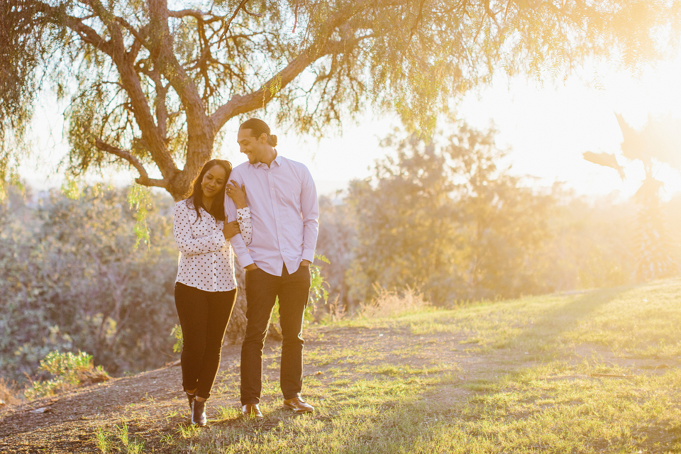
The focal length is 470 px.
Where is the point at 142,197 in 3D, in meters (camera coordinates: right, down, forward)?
(-3.06, -0.46, 7.30)

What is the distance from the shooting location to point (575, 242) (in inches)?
1377

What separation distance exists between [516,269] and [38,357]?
67.9ft

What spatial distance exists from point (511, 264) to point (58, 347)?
65.5 ft

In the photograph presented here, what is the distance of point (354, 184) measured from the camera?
23.7 metres

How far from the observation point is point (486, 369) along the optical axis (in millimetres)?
4820

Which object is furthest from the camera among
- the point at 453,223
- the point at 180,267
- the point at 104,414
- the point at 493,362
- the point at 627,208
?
the point at 627,208

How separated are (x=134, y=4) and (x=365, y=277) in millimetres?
18619

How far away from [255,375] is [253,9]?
3.78 m

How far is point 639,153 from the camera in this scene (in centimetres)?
1380

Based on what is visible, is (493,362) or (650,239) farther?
(650,239)

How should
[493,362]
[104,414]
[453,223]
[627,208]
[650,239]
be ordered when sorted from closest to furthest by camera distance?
[104,414] → [493,362] → [650,239] → [453,223] → [627,208]

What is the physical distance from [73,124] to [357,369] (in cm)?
495

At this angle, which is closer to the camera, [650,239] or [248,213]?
[248,213]

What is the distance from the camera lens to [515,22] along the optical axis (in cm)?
371

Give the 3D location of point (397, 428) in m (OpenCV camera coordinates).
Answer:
(0.38, 1.35, 3.16)

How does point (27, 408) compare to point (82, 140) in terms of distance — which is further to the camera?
point (82, 140)

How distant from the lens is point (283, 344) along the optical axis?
142 inches

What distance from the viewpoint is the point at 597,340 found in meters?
5.72

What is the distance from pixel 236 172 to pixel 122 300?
19325 millimetres

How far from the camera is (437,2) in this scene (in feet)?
12.9

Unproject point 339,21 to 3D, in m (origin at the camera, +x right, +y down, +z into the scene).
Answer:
(-0.01, -1.84, 4.23)

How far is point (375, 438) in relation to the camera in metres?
2.98
